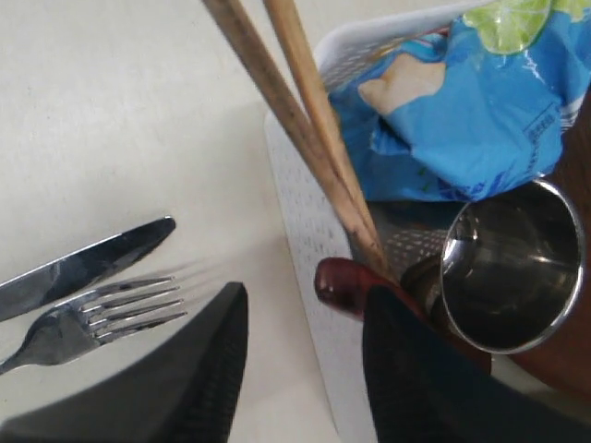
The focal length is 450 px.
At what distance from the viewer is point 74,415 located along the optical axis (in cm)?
5.8

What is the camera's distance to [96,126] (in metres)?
0.20

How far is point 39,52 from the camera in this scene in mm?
194

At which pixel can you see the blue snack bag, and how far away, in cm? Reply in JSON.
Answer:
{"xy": [471, 110], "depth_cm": 13.2}

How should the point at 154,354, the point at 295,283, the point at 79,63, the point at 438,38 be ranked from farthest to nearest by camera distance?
the point at 295,283 → the point at 79,63 → the point at 438,38 → the point at 154,354

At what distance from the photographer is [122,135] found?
20.5cm

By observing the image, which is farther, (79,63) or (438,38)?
(79,63)

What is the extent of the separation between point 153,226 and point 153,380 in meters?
0.15

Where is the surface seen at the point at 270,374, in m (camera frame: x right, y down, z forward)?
(-0.012, 0.087, 0.232)

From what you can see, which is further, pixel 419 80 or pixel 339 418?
pixel 339 418

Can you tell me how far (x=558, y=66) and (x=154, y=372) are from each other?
5.93 inches

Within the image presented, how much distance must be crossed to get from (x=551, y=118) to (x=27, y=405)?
9.29 inches

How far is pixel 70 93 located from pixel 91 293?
0.288 ft

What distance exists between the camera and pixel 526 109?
14.5cm

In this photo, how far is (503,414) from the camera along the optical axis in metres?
0.06

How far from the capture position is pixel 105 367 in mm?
208

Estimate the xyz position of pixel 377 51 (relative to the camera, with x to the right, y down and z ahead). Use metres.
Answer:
(0.030, -0.056, 0.167)

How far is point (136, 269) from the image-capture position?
210 mm
